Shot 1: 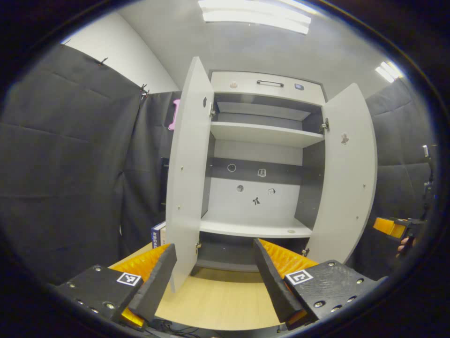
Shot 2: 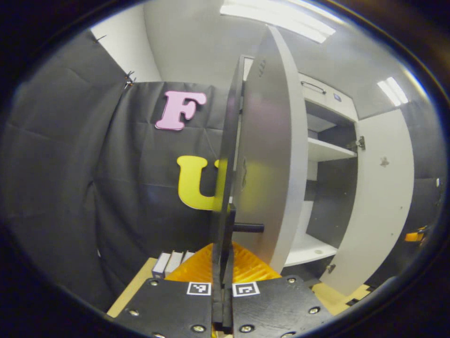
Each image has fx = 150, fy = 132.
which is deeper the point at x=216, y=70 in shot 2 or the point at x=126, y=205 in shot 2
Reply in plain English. Of the point at x=216, y=70 in shot 2 and the point at x=126, y=205 in shot 2, the one with the larger depth is the point at x=216, y=70 in shot 2.
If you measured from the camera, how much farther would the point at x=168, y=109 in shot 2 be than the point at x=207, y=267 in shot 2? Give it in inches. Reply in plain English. The point at x=168, y=109 in shot 2 is farther from the camera than the point at x=207, y=267 in shot 2 by 31.1 in.
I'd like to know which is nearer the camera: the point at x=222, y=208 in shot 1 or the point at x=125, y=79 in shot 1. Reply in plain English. Measured from the camera, the closer of the point at x=222, y=208 in shot 1 and the point at x=125, y=79 in shot 1 is the point at x=222, y=208 in shot 1.
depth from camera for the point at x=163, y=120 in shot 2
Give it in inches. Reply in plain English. The point at x=163, y=120 in shot 2 sits 34.1 in from the camera.
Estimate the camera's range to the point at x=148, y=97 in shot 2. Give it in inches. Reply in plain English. The photo places the point at x=148, y=97 in shot 2 at a depth of 33.2 in.
